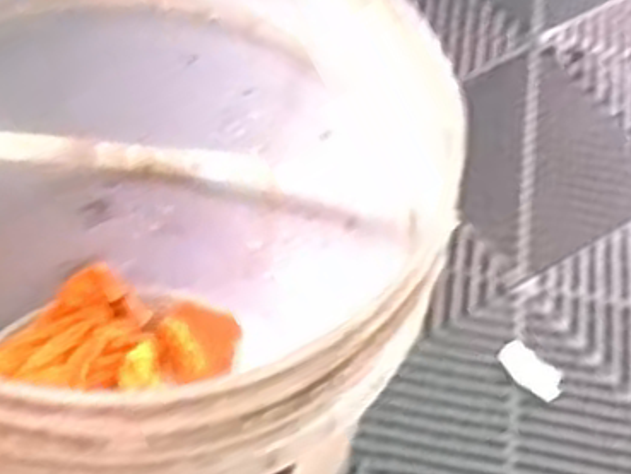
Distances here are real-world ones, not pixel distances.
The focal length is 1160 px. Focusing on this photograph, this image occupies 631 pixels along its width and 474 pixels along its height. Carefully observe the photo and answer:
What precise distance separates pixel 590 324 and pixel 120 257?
36.5 cm

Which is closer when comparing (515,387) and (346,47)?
(346,47)

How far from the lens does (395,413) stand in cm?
84.5

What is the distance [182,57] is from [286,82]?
0.072 m

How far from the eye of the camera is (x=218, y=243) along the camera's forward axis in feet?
2.599

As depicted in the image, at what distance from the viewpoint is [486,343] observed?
890mm

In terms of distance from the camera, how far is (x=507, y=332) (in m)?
0.895

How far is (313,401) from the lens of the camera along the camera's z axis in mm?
472

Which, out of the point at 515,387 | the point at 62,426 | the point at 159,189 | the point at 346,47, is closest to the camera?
the point at 62,426

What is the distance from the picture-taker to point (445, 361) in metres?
0.877

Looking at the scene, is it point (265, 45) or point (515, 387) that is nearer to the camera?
point (265, 45)

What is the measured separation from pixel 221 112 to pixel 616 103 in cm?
48.2

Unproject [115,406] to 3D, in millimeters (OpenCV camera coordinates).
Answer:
(-74, 62, 419)

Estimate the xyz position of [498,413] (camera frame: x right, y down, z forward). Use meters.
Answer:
(0.133, 0.129, 0.855)

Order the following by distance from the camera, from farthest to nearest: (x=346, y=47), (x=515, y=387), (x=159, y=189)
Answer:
(x=515, y=387) > (x=159, y=189) > (x=346, y=47)

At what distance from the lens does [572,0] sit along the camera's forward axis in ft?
3.698

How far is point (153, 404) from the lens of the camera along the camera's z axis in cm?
42.1

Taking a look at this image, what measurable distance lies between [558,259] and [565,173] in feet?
0.300

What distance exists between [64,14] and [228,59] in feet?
0.323

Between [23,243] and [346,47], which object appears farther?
[23,243]

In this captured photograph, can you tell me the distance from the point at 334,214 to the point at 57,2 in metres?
0.200

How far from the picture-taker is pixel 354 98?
618 mm

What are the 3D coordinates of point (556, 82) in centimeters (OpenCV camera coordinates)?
(21.5, -13.8, 107.1)
